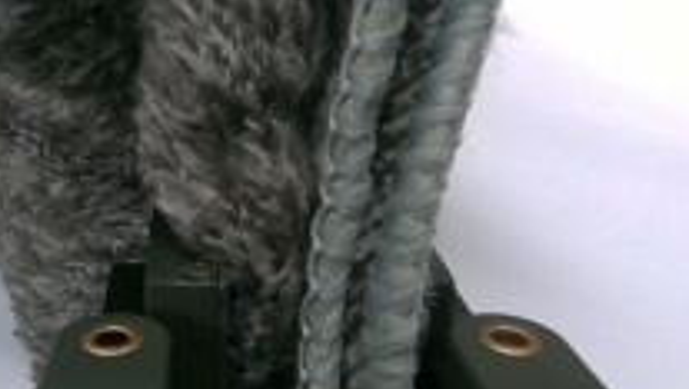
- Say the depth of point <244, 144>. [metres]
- 0.078 metres
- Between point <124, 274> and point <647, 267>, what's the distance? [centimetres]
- 20.9 centimetres
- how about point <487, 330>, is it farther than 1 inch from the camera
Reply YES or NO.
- YES
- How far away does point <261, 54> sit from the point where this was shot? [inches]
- 3.0 inches
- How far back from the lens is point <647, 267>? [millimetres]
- 254 millimetres
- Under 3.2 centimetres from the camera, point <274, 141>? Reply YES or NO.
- NO
